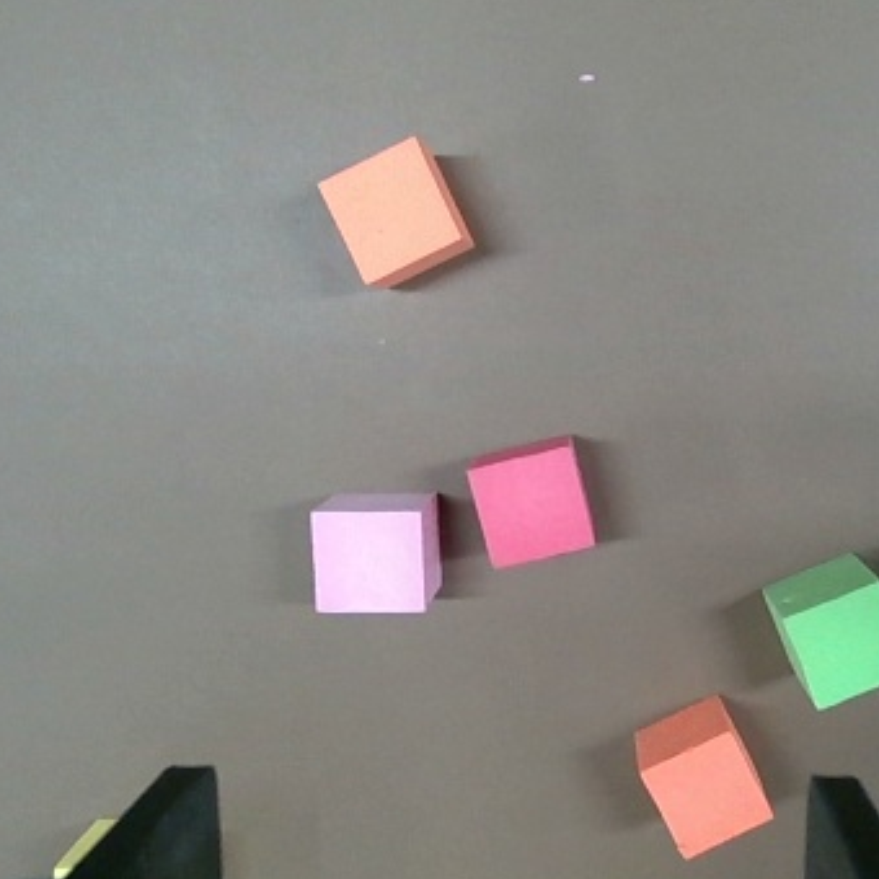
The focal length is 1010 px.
Q1. After an up-down flip of the picture, where would the orange block at pixel (x=399, y=218) sit relative to the pink block at pixel (x=531, y=495): left or right?
A1. left

Q2. In the camera image, is it false that the pink block at pixel (x=531, y=495) isn't on the orange block at pixel (x=399, y=218)'s right?
A2. yes

